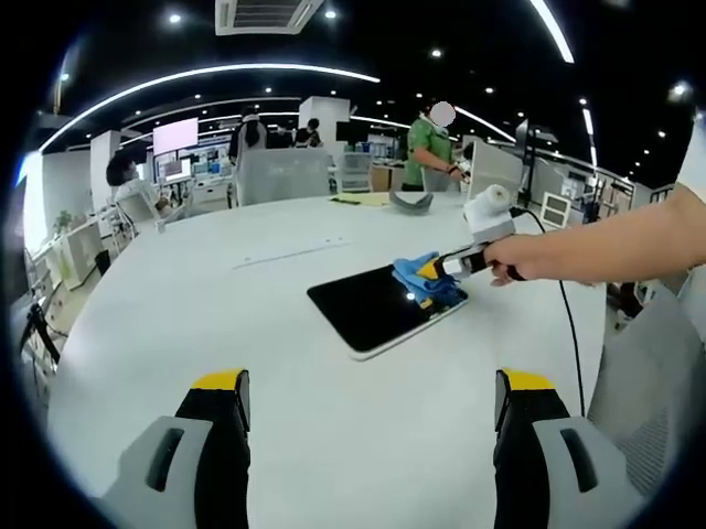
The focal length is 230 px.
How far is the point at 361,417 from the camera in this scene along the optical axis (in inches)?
7.38

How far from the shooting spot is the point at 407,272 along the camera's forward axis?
39.8 cm

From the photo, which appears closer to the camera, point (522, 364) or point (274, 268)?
point (522, 364)

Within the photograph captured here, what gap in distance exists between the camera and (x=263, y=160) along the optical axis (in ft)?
3.190

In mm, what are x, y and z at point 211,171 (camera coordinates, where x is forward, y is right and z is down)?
(4239, -3631, -2300)

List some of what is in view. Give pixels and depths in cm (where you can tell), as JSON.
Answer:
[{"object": "dark rectangular mirror", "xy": [375, 308]}, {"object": "cable", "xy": [573, 330]}, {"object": "blue cleaning cloth", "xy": [423, 279], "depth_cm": 37.6}, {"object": "white table", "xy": [221, 320], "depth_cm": 28.4}]

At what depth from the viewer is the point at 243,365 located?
0.224 m

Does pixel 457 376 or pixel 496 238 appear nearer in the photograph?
pixel 457 376

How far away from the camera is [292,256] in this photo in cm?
48.3

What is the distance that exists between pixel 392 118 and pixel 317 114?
1988 millimetres

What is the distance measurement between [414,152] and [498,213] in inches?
57.00

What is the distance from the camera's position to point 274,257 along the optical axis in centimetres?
47.4

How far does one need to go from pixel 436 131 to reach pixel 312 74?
4309 millimetres

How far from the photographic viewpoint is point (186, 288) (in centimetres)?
34.3

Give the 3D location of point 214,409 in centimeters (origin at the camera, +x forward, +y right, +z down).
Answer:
(6.3, -5.7, 5.3)

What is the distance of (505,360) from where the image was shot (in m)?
0.247

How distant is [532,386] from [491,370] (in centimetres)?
19.8

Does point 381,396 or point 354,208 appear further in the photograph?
point 354,208
